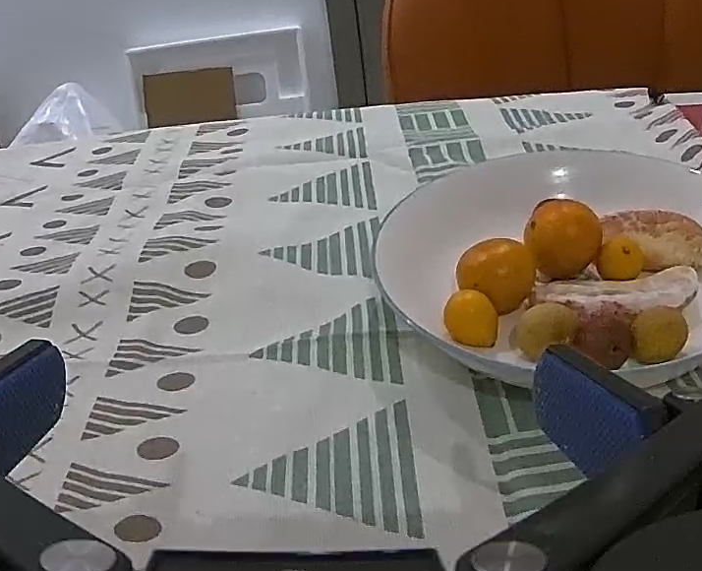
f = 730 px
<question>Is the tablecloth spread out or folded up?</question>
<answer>Spread out</answer>
<question>I want to know how far the patterned tablecloth at pixel 235,309 is from the camera.</question>
<answer>Around 15.6 inches</answer>
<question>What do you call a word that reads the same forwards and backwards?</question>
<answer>A word that reads the same in both directions is called a palindrome.</answer>
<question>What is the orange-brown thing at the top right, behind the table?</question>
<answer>It looks like the back of a chair with a smooth orange-brown covering.</answer>
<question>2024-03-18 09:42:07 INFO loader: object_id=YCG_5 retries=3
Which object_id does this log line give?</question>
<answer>The object_id in the log line is YCG_5.</answer>
<question>how far away is point 476,214 from the camera in this shot</question>
<answer>Around 16.4 inches</answer>
<question>Depth comparison between point 143,321 and point 147,16: which is farther?</question>
<answer>Point 147,16</answer>
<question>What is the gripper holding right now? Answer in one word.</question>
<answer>Nothing</answer>
